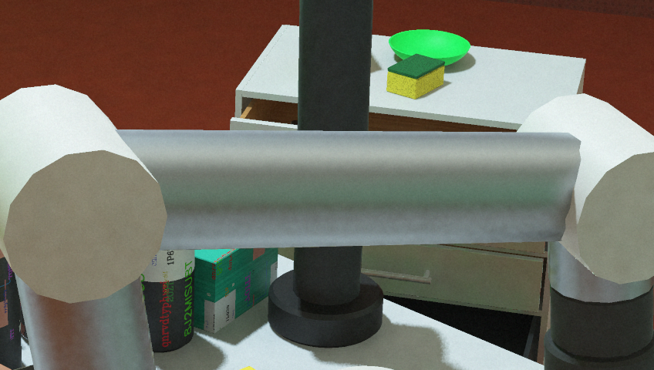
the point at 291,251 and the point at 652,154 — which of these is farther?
the point at 291,251

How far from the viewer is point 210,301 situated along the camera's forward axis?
180.6 centimetres

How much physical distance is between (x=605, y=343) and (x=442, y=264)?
1745 mm

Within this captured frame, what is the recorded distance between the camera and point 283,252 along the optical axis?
3125 millimetres

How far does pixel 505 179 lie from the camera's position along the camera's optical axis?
1243 millimetres

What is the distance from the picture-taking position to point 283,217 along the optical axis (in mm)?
1178

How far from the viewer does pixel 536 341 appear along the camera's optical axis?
315.9 cm

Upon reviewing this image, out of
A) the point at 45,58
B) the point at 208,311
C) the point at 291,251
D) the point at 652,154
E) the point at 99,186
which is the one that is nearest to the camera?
the point at 99,186

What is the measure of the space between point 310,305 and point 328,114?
0.198 meters

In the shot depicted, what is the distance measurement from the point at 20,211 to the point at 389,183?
0.799ft

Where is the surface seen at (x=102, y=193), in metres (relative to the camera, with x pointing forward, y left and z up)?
(1.102, 0.128, -0.005)

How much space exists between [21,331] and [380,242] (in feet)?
2.141

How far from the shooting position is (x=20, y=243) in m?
1.095

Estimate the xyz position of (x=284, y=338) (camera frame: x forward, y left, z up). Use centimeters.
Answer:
(181.5, 4.0, -14.5)

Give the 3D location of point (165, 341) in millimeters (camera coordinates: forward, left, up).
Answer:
(1773, 148, -144)

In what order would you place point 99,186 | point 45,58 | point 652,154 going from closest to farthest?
1. point 99,186
2. point 652,154
3. point 45,58

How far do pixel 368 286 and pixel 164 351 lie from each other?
20.8 cm

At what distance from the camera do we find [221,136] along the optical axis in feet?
3.863

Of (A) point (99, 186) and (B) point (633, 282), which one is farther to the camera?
(B) point (633, 282)

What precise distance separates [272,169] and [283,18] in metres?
3.811

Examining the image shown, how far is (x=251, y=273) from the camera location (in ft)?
6.067

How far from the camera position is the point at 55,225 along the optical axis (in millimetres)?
1099

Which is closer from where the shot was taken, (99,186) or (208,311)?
(99,186)
